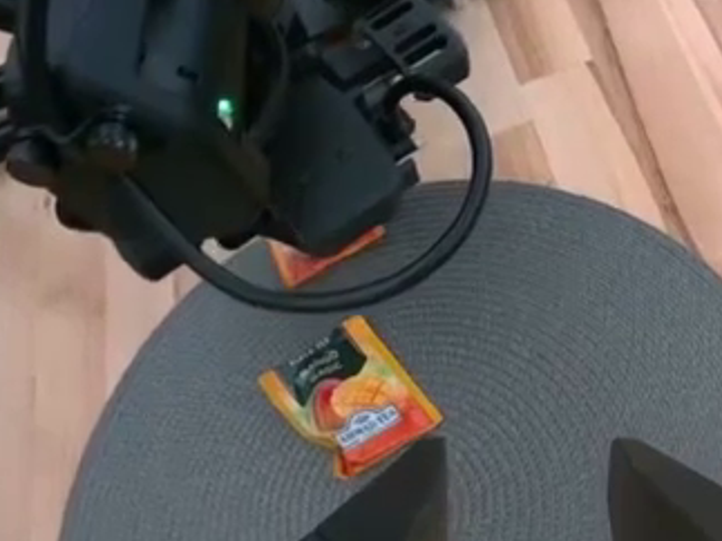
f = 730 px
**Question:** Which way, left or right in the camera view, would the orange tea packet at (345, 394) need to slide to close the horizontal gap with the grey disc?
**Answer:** Right

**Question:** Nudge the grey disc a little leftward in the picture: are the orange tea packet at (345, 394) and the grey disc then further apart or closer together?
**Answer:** Closer together

